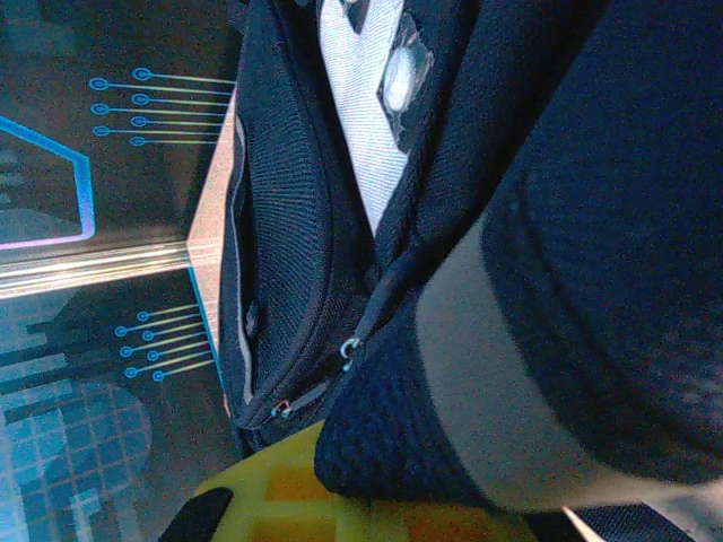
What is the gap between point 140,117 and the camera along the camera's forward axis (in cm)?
50.1

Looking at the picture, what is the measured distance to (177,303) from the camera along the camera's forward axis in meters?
0.813

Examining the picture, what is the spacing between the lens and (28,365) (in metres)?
0.677

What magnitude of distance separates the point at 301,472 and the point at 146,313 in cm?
80.5

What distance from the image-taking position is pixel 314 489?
0.065m

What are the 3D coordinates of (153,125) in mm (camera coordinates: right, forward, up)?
(-248, 519, 177)

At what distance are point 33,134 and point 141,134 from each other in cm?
10.7

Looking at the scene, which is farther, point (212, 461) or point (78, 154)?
point (212, 461)

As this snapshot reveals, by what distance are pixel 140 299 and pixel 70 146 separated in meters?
0.344

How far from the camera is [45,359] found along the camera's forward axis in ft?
2.262

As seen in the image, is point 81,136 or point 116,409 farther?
point 116,409

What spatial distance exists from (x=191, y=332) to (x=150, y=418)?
159 millimetres

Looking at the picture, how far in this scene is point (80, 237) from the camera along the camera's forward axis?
2.268 ft

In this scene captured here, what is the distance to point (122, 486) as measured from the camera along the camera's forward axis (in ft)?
2.224

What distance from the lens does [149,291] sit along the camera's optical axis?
0.797 meters

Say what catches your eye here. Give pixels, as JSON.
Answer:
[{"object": "zip", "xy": [353, 348]}]

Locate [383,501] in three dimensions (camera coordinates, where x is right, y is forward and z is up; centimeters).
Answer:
(0.3, 6.0, -3.1)

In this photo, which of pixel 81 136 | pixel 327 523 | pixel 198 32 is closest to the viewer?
pixel 327 523
